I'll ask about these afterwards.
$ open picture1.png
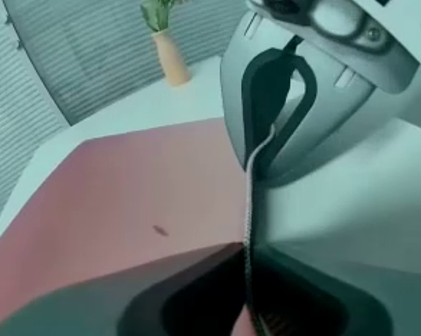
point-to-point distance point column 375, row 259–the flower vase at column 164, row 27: 56.0 cm
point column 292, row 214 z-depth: 15.9 cm
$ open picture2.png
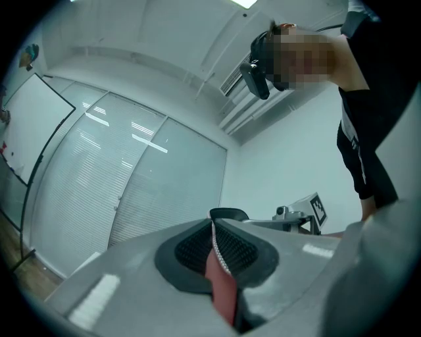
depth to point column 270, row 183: 100.0 cm
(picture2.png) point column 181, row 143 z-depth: 122.9 cm
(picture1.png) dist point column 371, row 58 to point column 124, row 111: 52.0 cm
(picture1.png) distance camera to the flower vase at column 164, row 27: 44.8 cm
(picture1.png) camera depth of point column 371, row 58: 7.7 cm
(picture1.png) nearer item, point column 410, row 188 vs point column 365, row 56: point column 365, row 56
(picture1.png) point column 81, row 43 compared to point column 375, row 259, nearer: point column 375, row 259
